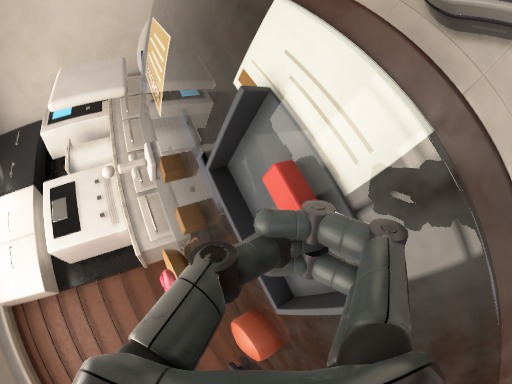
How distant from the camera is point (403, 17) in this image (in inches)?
18.60

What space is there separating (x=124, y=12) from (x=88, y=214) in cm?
189.7

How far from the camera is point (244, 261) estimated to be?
3.12 inches

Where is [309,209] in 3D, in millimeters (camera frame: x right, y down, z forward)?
(24, 8, 91)

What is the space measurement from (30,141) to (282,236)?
9.378 ft

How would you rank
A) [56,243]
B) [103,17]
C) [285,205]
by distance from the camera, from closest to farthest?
[285,205] < [56,243] < [103,17]

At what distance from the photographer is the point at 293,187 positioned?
14.9 cm

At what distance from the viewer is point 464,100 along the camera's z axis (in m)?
0.065

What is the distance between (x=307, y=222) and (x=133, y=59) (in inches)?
103.49

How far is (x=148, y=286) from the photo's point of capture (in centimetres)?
169.7

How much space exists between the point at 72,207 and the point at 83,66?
41.00 inches

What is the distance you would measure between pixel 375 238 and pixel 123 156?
5.911ft

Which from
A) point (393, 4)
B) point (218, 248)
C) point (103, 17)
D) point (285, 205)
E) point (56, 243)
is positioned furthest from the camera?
point (103, 17)

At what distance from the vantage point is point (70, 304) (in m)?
1.220

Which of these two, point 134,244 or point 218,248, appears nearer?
point 218,248

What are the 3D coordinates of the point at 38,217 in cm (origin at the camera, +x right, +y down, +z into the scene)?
(-205.6, 24.1, 118.1)

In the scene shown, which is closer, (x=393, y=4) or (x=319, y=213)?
(x=319, y=213)

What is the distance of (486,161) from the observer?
6.2 cm

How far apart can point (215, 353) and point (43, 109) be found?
3342 millimetres

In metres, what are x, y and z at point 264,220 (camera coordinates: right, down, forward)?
(0.004, 0.012, 0.090)

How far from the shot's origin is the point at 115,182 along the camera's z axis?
1.415 meters

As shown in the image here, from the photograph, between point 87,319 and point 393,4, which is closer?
point 393,4

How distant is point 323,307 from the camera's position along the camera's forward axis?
14.5 cm
